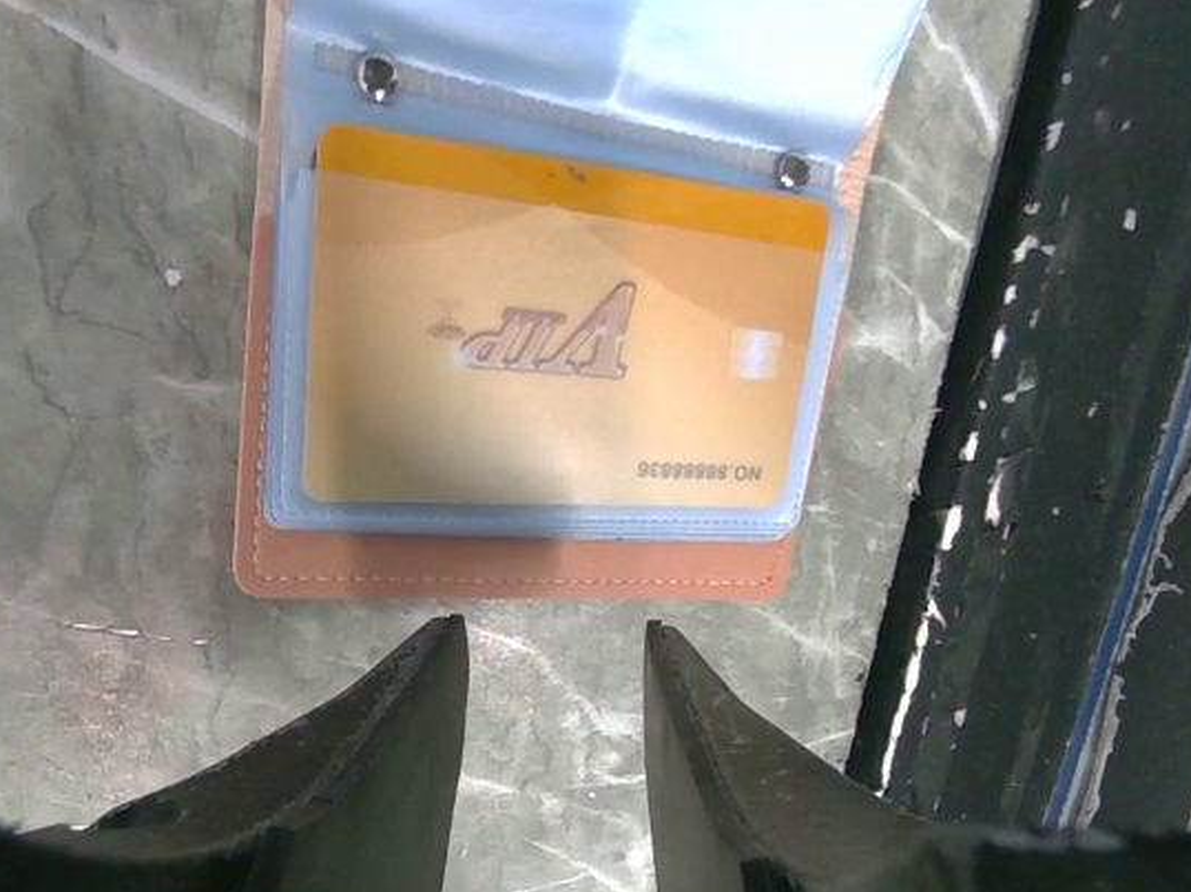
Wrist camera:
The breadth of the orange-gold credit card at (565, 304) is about 0.054 m.
